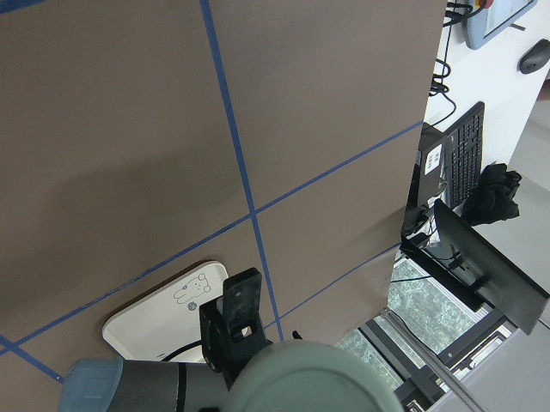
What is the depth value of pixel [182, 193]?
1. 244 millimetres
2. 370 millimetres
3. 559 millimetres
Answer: 3
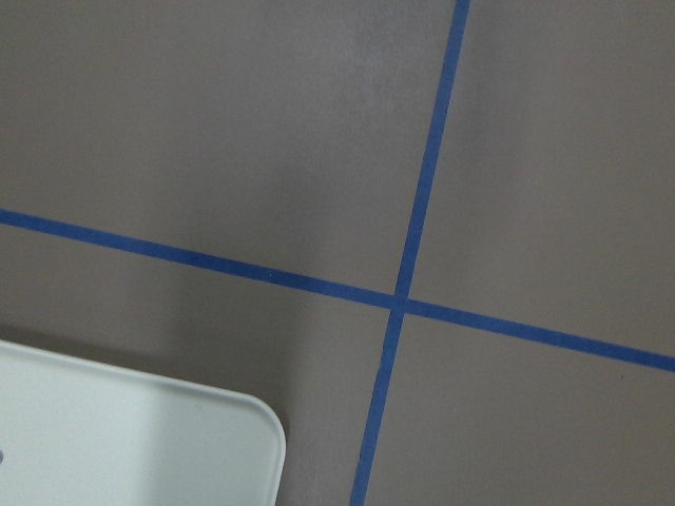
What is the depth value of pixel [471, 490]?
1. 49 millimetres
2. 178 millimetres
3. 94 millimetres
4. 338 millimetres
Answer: 4
